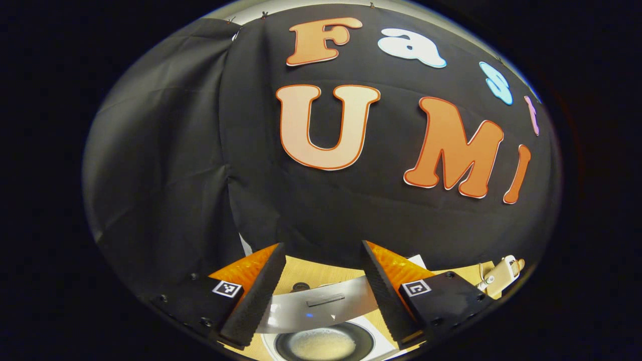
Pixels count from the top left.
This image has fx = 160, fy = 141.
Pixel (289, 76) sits 43.5 cm from the camera.
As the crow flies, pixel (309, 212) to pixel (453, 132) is 60.4 cm.
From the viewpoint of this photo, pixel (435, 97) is 32.8 cm away.
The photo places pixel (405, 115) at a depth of 38.4 cm.
